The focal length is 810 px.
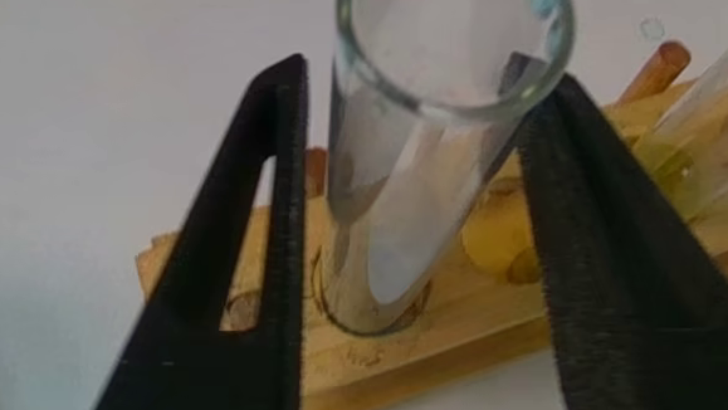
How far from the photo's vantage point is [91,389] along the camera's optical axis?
233 millimetres

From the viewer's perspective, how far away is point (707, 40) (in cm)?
28.8

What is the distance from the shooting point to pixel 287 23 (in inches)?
10.99

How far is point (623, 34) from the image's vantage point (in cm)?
28.7

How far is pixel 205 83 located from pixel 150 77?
0.019 meters

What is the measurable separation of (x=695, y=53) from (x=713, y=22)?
17mm

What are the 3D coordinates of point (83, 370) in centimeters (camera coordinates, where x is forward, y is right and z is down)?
(23.4, -8.0, 4.6)

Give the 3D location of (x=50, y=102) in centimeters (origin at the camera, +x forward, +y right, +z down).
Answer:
(26.3, -10.3, -3.4)

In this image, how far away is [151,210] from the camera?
252 millimetres

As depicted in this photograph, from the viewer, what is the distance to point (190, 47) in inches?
10.74

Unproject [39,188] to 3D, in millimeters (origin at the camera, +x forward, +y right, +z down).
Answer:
(252, -102, -6)

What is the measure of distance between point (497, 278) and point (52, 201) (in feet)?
0.502

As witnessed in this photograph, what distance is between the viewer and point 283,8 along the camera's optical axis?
0.281 meters

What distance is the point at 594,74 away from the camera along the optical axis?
27.9 centimetres

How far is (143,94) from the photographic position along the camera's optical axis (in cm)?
26.6
